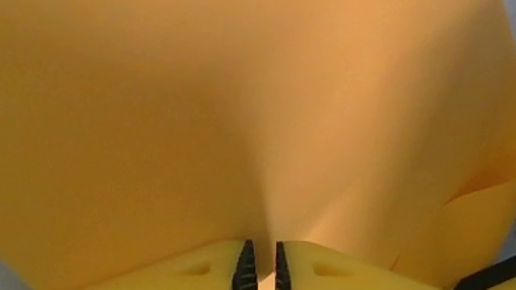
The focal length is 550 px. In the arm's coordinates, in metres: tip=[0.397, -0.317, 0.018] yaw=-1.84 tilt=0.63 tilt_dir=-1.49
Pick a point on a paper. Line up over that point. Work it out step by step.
Paper: pixel (182, 18)
Where the gripper would land: (260, 264)
Gap right in the image: about -0.015 m
Gap up in the image: about 0.044 m
Image right, in the arm's axes = (cos(yaw), sin(yaw)) = (cos(-1.84), sin(-1.84)) = (-0.266, -0.964)
Image up, in the arm's axes = (-sin(yaw), cos(yaw)) = (0.964, -0.266)
Move = gap right * image right + gap up * image up = -0.015 * (-0.266, -0.964) + 0.044 * (0.964, -0.266) = (0.046, 0.003) m
Target = tip + move = (0.397, -0.317) + (0.046, 0.003) = (0.443, -0.314) m
Length of the move = sqrt(0.046^2 + 0.003^2) = 0.046 m
Lined up already (within 0.02 m)? 0.046 >= 0.02, so no
